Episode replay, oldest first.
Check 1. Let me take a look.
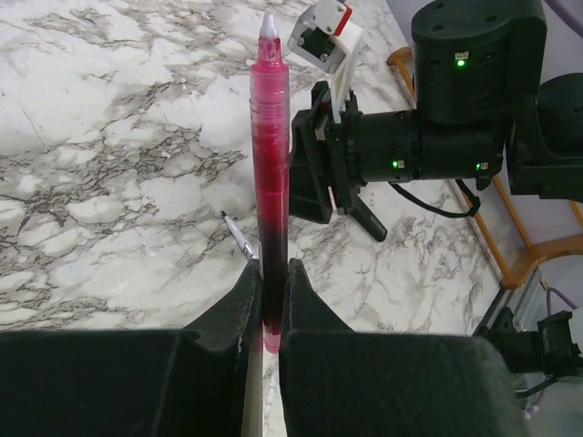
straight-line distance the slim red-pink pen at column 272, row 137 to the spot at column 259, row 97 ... 0.010 metres
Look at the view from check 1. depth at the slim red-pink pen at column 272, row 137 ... 0.090 metres
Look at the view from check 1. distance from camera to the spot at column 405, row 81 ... 0.668 metres
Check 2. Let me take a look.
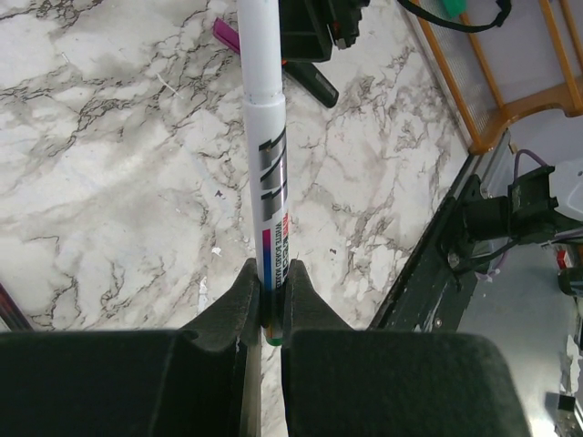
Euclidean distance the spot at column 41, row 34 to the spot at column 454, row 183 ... 0.548 metres
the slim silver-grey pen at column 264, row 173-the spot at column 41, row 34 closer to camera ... the slim silver-grey pen at column 264, row 173
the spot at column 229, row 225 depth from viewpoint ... 0.296 metres
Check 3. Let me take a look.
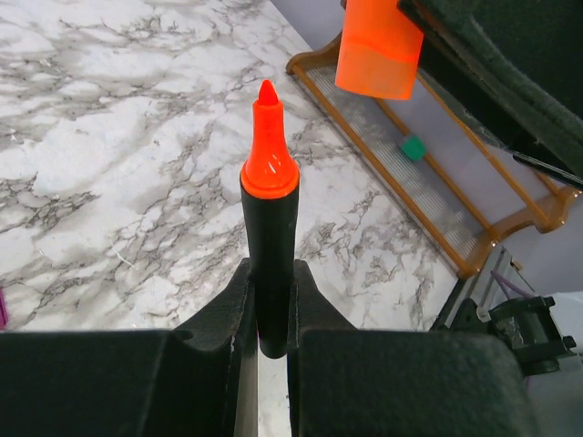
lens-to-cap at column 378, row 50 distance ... 0.078 metres
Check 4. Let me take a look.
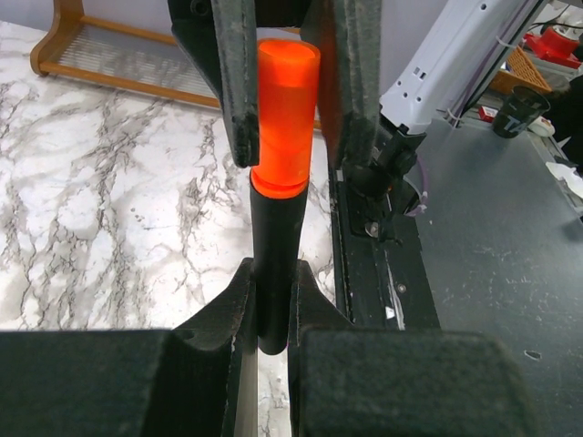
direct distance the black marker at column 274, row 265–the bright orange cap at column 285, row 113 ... 0.049 metres
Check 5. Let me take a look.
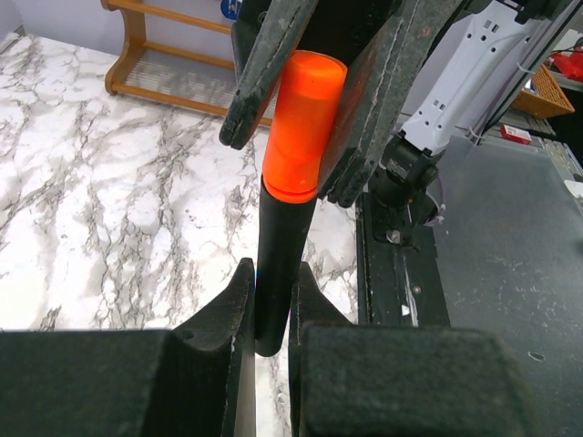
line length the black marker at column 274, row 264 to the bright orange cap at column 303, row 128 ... 0.044 metres
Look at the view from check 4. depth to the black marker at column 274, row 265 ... 0.111 metres
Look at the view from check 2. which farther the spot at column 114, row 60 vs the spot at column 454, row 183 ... the spot at column 454, row 183
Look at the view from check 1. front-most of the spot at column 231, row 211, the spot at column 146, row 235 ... the spot at column 146, row 235
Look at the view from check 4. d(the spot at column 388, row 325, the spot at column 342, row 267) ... 0.096 metres
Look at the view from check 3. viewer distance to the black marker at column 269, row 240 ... 0.100 metres
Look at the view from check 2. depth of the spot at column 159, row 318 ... 0.248 metres
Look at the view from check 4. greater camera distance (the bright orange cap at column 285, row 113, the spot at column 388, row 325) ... the spot at column 388, row 325
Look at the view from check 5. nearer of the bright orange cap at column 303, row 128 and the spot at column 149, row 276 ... the bright orange cap at column 303, row 128
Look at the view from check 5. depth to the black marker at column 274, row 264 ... 0.110 metres
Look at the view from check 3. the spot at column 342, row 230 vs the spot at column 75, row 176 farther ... the spot at column 342, row 230
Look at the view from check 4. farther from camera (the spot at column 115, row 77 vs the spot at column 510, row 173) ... the spot at column 510, row 173
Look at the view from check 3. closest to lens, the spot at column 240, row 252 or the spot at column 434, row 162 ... the spot at column 240, row 252
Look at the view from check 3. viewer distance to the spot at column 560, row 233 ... 0.664 metres
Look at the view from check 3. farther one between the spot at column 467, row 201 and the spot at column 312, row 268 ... the spot at column 467, row 201
